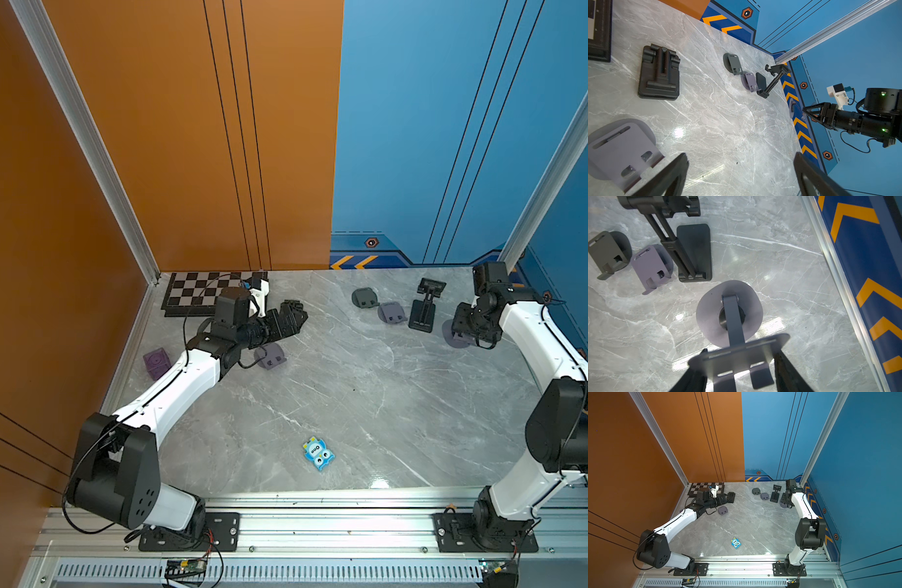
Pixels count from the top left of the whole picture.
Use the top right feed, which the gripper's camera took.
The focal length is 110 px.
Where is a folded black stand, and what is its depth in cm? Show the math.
Position in the image: (659, 73)
Endpoints: (658, 99), (661, 46)
Apparent span = sqrt((661 - 658)^2 + (99 - 46)^2) = 53 px
Actual span ≈ 11.1 cm
Depth = focal length * actual span / apparent span = 110 * 11.1 / 53 = 23.0 cm
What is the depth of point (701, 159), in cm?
25.9
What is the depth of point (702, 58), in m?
0.347
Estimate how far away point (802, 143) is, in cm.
68.7
